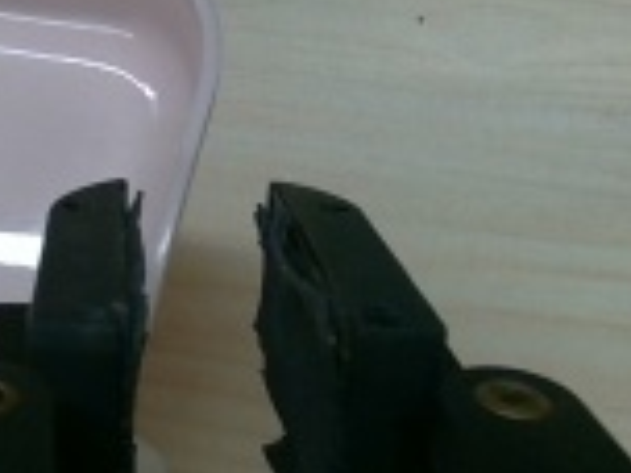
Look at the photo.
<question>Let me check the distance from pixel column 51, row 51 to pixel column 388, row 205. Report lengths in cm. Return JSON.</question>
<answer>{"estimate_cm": 9.8}</answer>
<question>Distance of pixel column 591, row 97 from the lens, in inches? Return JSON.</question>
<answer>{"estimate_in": 9.1}</answer>
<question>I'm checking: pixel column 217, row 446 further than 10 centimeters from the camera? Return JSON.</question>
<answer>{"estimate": true}</answer>
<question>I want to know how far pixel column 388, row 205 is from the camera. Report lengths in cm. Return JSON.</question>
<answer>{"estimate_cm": 22.7}</answer>
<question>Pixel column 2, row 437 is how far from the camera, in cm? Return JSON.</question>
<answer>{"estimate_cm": 6.3}</answer>
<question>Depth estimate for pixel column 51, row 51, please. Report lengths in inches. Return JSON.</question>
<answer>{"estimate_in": 6.2}</answer>
